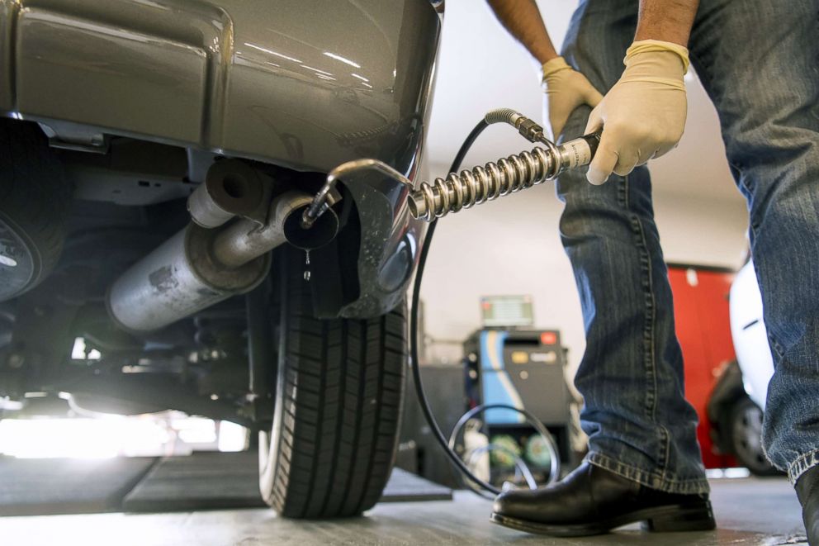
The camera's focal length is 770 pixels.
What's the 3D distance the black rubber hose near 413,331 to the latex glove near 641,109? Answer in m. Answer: 0.649 meters.
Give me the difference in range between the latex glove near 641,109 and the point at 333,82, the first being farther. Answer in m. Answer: 0.159 meters.
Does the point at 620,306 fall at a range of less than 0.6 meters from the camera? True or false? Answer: False.
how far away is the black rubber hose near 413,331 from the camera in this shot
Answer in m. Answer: 1.438 meters.
